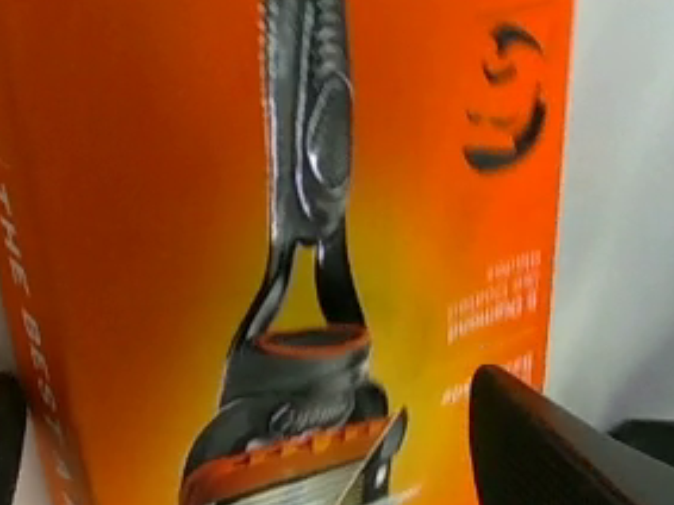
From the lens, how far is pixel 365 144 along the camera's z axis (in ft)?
0.471

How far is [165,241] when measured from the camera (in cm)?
12.6

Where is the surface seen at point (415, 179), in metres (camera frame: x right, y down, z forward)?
(0.012, -0.012, 0.153)

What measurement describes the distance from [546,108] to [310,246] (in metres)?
0.053

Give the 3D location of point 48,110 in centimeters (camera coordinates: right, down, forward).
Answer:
(-3.5, -1.7, 10.9)

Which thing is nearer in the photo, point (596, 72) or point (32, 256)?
point (32, 256)

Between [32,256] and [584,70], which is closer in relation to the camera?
[32,256]

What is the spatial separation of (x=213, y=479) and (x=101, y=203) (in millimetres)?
53

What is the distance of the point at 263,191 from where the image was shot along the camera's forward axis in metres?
0.134

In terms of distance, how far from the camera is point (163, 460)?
14.0 centimetres

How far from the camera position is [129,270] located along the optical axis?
125 millimetres

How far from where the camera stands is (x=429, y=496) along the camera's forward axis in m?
0.186

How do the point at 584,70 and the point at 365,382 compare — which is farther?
the point at 584,70

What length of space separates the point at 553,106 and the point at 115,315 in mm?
87

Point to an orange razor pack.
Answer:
[256,267]

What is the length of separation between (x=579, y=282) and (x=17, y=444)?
5.75 inches

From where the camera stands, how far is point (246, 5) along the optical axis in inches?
4.76

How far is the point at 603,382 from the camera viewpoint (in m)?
0.260
